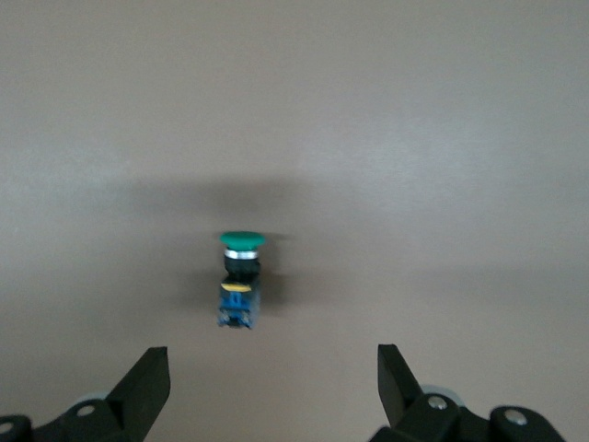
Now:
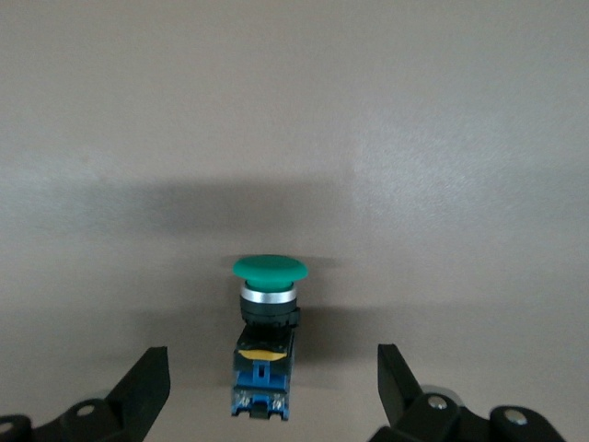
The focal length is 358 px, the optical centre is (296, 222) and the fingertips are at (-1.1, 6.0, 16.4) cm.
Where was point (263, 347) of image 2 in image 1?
[236, 284]
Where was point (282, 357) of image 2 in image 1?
[248, 291]
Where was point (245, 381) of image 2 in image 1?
[225, 304]
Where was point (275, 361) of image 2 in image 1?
[243, 292]
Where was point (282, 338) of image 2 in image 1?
[248, 280]
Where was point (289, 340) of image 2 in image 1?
[253, 282]
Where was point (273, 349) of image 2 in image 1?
[243, 285]
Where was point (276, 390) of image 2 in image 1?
[244, 310]
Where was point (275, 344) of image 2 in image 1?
[244, 283]
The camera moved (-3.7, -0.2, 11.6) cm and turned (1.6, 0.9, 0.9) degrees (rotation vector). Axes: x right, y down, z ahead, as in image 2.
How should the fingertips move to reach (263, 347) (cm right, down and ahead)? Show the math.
In image 1: (236, 284)
Lens distortion: small
With the camera's turn undone = (236, 284) rotated by (-1.6, -0.9, -0.9) degrees = (231, 296)
Shift in y = 296 - 347 = -51 px
Pixels from centre = 296 - 222 = 74 px
Depth = (focal length · move down - pixels from centre · move ahead) / shift = (358 · (-0.2) - 74 · 11.6) / (-51) = (-71.6 - 858.4) / (-51) = -930 / (-51) = 18.2 cm
Right of the camera = (x - centre x) · depth / focal length = (263 - 296) · 18.2 / 358 = -1.7 cm
Down from the camera = (y - centre y) · depth / focal length = (347 - 222) · 18.2 / 358 = 6.4 cm
Offset = (right, down, depth) - fingertips = (-1.7, 6.4, 18.2) - (-1.1, 6.0, 16.4) = (-0.6, 0.4, 1.8) cm
Between the fingers? no
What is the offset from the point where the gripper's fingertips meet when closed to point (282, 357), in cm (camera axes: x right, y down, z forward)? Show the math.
In image 1: (248, 291)
Lens distortion: small
With the camera's turn undone = (248, 291) rotated by (-1.6, -0.9, -0.9) degrees = (243, 302)
Shift in y = 302 - 357 = -55 px
Pixels from centre = 302 - 222 = 80 px
Depth = (focal length · move down - pixels from centre · move ahead) / shift = (358 · (-0.2) - 80 · 11.6) / (-55) = (-71.6 - 928) / (-55) = -999.6 / (-55) = 18.2 cm
Right of the camera = (x - centre x) · depth / focal length = (282 - 296) · 18.2 / 358 = -0.7 cm
Down from the camera = (y - centre y) · depth / focal length = (357 - 222) · 18.2 / 358 = 6.9 cm
Offset = (right, down, depth) - fingertips = (-0.7, 6.9, 18.2) - (-1.1, 6.0, 16.4) = (0.4, 0.9, 1.8) cm
Between the fingers? no
